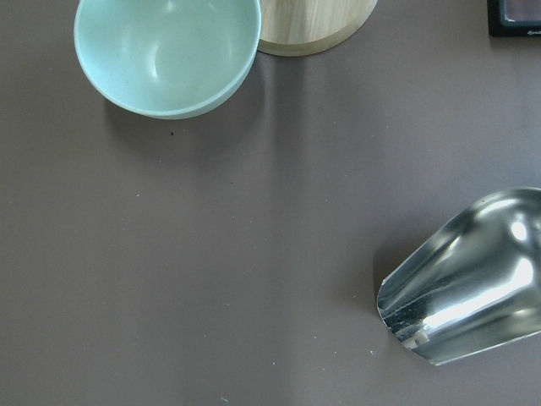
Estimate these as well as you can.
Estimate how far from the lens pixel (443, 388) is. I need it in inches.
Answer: Roughly 11.6 in.
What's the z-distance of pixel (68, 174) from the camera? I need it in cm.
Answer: Around 33.1 cm.
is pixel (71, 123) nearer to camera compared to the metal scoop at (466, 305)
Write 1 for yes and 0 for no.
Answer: 0
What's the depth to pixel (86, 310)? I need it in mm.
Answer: It's roughly 318 mm from the lens.
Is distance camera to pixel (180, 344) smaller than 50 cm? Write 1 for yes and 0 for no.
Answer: 1
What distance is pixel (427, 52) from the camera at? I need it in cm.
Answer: Roughly 32.3 cm from the viewpoint.
